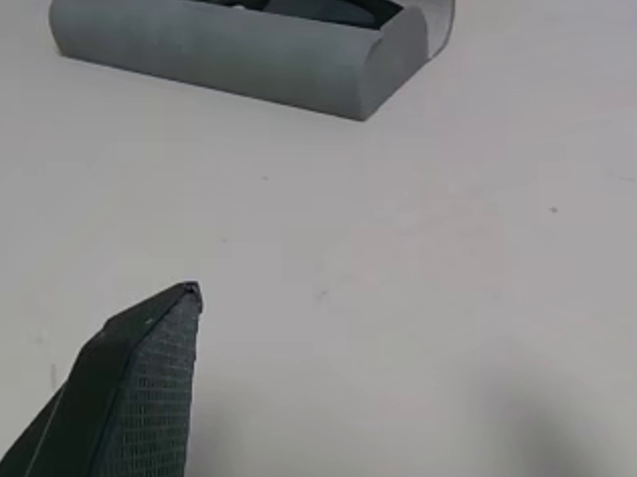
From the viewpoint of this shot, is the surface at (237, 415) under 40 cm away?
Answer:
Yes
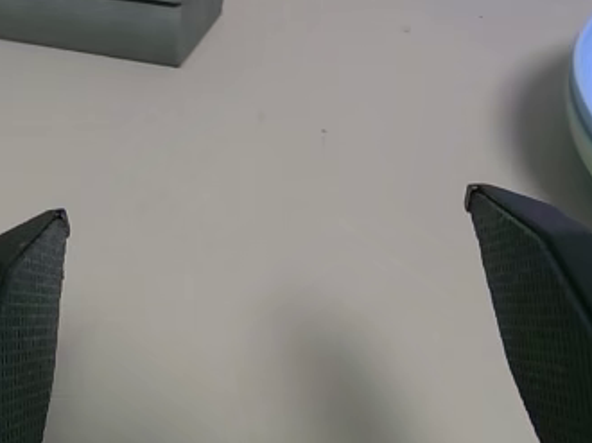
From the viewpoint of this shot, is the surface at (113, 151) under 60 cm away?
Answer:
Yes
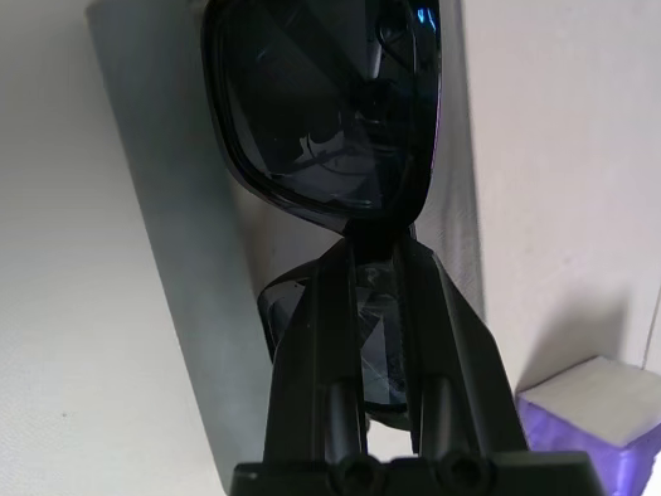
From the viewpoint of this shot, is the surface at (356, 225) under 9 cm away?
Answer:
No
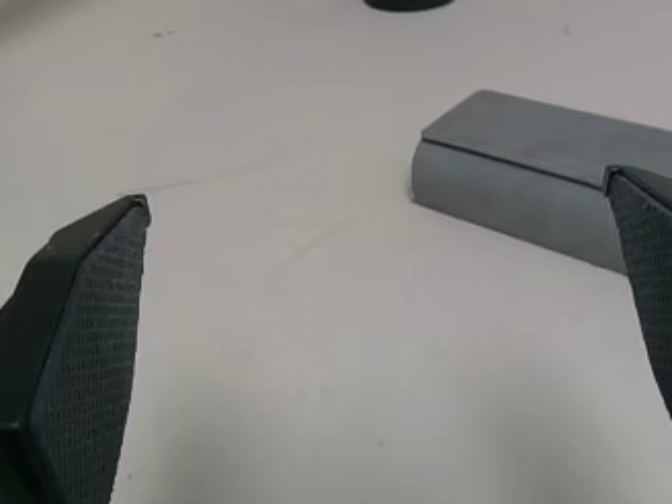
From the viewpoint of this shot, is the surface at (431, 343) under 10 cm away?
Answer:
No
